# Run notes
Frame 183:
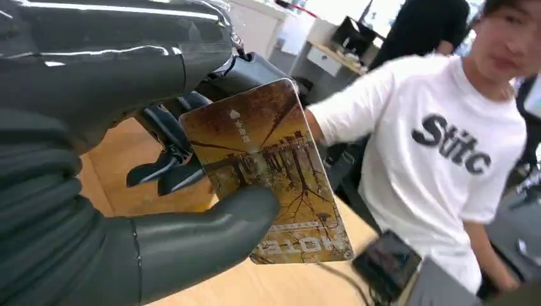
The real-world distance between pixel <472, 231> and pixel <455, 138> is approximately 25.1 centimeters.
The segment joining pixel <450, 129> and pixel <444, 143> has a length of 3.5 centimeters.
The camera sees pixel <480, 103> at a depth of 58.7 centimeters.
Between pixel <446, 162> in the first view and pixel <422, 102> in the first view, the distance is 15.0 centimeters.
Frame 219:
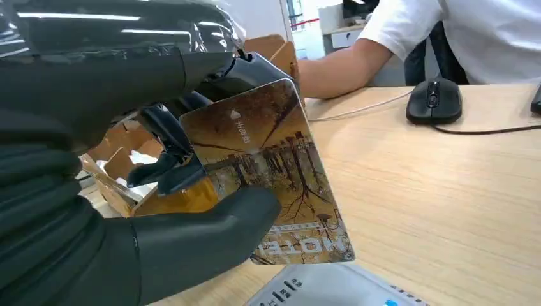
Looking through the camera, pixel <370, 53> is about 52.9 centimeters away.
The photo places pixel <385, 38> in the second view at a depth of 52.3 centimeters.
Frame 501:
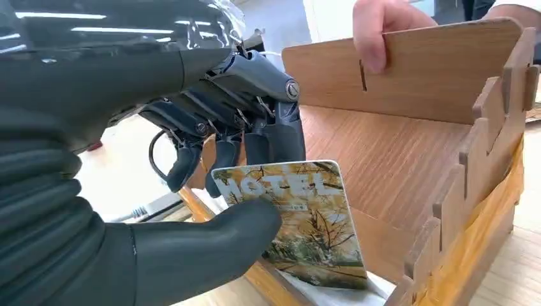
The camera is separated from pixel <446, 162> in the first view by 62.8 centimeters.
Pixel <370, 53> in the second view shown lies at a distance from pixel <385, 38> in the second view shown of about 3.7 centimeters.
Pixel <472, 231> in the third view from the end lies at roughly 67.4 centimeters from the camera.
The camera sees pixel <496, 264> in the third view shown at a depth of 21.5 centimeters.
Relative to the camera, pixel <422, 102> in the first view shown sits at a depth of 62.6 centimeters.
